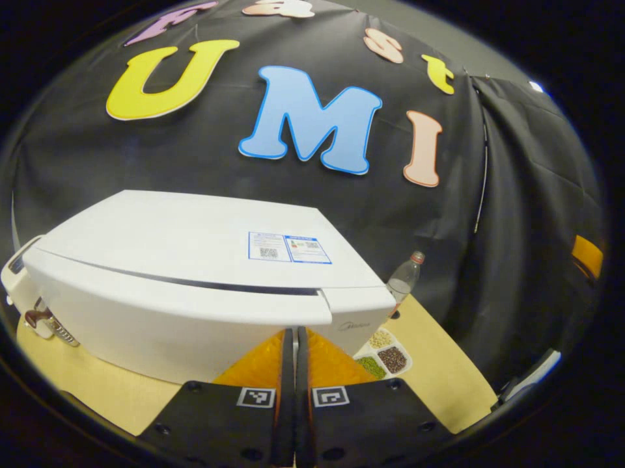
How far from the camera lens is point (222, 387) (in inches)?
2.26

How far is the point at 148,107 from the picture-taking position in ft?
0.912

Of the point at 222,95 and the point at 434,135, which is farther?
the point at 434,135

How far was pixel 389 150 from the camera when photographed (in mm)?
558

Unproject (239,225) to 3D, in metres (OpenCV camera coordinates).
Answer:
(-0.097, -0.014, 0.264)

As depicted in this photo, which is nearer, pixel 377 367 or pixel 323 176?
pixel 377 367

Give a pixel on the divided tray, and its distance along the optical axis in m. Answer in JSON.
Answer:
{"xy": [386, 357], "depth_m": 0.374}

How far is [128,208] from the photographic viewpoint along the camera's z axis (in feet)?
0.744

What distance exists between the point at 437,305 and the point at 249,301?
3.119 feet

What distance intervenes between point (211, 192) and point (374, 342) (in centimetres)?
56.5

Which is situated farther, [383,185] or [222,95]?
[383,185]

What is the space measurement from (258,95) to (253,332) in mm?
539

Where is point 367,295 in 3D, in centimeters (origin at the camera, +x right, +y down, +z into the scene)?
(5.3, 6.6, 18.6)

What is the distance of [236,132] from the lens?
0.410 m

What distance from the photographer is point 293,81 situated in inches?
15.46

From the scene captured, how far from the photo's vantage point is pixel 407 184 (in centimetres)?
62.0

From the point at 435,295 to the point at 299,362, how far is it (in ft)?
2.962

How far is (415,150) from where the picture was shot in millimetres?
580
